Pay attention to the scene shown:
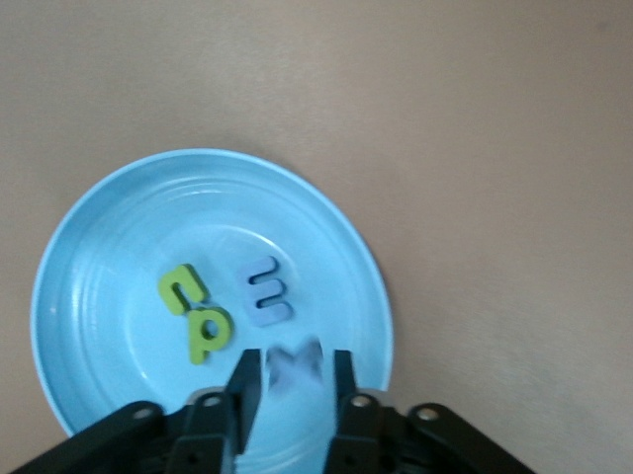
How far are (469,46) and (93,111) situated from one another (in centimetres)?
21.7

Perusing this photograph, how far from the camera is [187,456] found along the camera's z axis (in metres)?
0.086

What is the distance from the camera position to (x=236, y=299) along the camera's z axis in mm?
222

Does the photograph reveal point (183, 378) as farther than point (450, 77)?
Yes

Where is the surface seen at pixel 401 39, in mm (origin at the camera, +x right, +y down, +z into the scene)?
(44, -110, 206)

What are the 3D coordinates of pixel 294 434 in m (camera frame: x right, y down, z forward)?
(-0.015, 0.111, 0.218)

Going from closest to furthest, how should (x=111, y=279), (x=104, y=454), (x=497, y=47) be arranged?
1. (x=104, y=454)
2. (x=497, y=47)
3. (x=111, y=279)

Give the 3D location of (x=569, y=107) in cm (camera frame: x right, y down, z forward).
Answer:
(13.2, -7.1, 20.1)

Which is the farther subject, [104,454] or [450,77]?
[450,77]

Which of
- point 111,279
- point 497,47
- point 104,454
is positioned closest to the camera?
point 104,454

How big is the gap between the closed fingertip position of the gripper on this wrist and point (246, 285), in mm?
73

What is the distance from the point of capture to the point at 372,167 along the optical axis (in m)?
0.213

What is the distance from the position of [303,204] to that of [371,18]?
0.108 metres

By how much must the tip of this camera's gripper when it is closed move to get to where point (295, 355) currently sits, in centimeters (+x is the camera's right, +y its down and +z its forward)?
(-0.4, 0.3, 5.5)

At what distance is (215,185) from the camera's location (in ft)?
0.691

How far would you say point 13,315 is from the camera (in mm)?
242

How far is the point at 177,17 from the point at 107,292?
0.542 feet

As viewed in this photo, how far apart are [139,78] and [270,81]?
0.078m

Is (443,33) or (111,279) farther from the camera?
(111,279)

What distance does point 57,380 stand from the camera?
0.717ft

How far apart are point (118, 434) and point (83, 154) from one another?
0.188 m

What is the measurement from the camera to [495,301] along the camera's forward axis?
0.697 feet

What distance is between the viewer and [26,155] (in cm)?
23.3

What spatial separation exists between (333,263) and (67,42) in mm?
203

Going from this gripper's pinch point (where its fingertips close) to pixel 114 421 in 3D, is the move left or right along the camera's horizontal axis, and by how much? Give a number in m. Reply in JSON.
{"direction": "left", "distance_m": 0.047}

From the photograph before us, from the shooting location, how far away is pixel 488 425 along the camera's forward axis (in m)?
0.218

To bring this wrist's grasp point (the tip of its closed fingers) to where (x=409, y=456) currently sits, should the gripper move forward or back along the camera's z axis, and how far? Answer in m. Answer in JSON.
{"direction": "back", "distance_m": 0.059}
